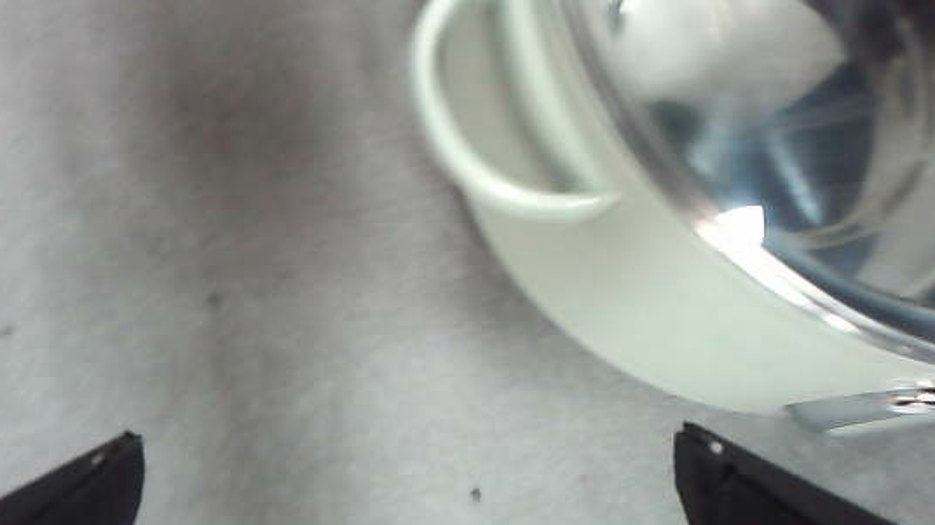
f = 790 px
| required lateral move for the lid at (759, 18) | Right |
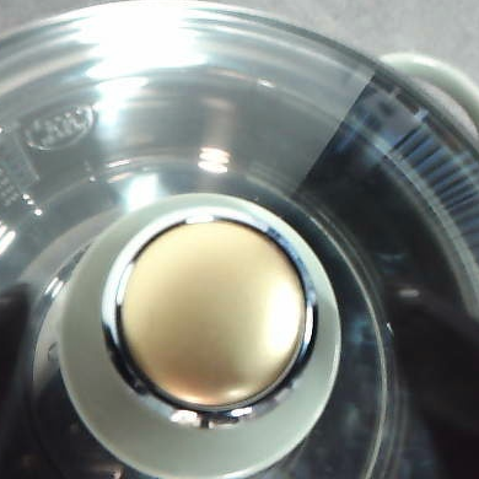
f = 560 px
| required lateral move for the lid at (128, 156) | Left |
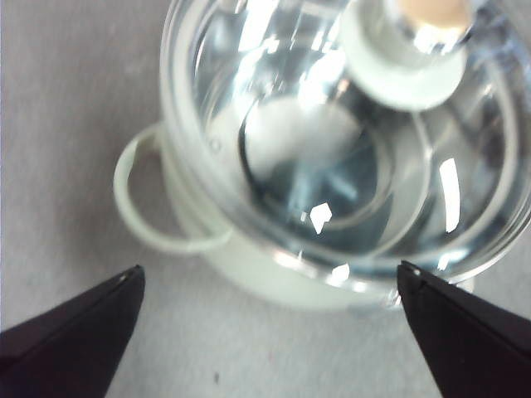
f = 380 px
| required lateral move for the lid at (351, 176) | Right |
